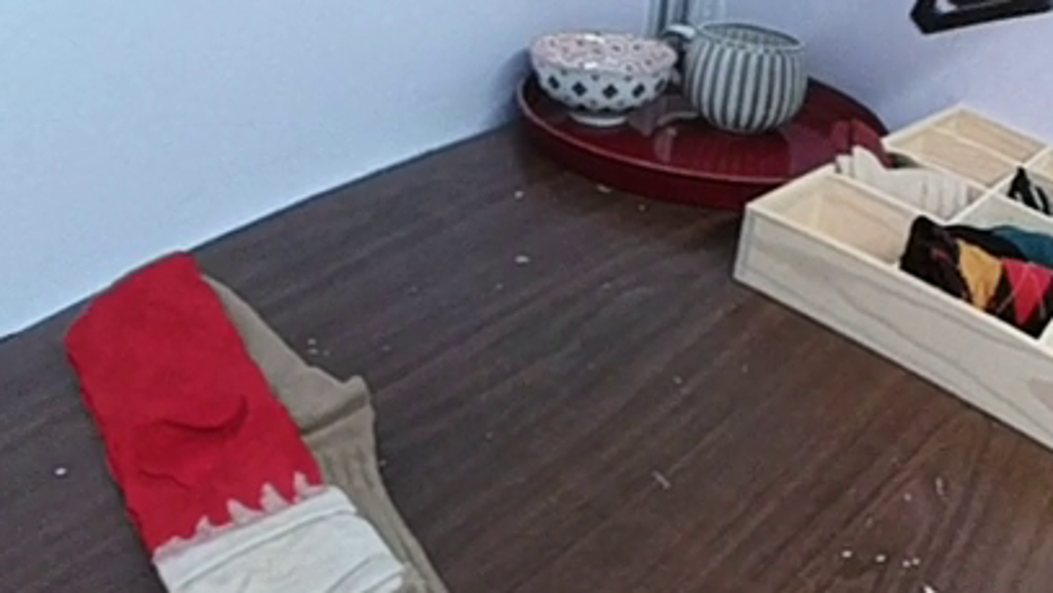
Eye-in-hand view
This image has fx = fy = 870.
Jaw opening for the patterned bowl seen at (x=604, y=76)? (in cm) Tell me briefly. The patterned bowl seen at (x=604, y=76) is roughly 10.1 centimeters across.
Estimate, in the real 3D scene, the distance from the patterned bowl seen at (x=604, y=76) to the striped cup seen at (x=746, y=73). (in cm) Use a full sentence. The patterned bowl seen at (x=604, y=76) and the striped cup seen at (x=746, y=73) sit about 11.1 centimeters from each other.
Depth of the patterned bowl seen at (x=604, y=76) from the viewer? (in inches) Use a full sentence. Along the camera's viewing axis, the patterned bowl seen at (x=604, y=76) is 23.9 inches out.
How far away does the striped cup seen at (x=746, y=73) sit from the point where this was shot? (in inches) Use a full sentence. In this image, the depth of the striped cup seen at (x=746, y=73) is roughly 24.8 inches.
